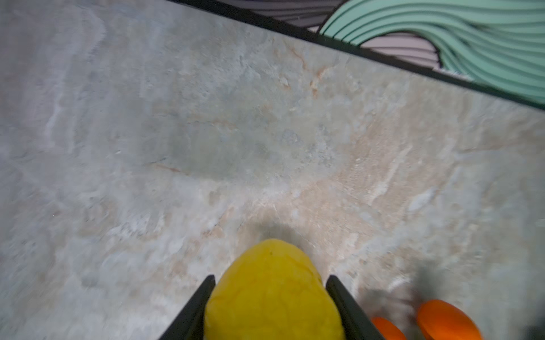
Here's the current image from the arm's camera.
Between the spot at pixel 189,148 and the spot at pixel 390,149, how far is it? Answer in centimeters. 19.9 cm
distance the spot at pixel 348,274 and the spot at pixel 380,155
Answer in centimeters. 11.5 cm
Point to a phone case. phone case not found
